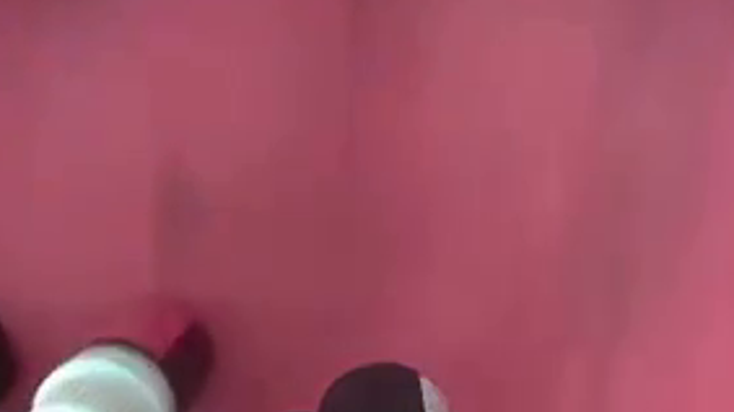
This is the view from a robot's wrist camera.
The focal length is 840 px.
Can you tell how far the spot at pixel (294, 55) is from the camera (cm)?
13.0 cm

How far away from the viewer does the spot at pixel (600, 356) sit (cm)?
13.6 cm

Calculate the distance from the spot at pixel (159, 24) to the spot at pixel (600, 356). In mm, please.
87 mm

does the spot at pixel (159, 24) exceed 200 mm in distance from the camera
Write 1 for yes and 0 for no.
0

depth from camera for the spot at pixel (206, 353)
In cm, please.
13.7 cm

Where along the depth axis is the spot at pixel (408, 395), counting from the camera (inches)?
4.2 in

